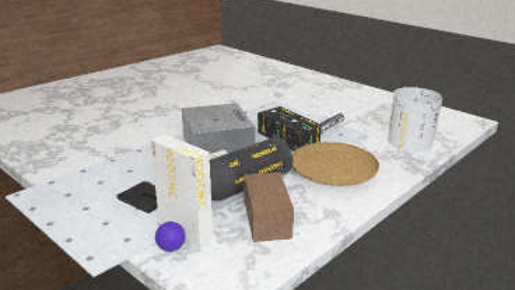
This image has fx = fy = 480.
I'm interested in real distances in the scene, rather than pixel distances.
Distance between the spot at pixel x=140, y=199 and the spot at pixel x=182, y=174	16.6 centimetres
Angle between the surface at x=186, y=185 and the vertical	0°
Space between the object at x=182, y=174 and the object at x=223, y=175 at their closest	1.2 centimetres
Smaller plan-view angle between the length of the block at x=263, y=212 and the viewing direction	8°
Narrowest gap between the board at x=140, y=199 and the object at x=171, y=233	7.8 centimetres
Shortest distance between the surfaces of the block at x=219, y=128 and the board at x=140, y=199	10.9 centimetres
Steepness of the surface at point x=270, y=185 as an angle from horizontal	0°
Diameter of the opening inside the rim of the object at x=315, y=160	16.2 centimetres
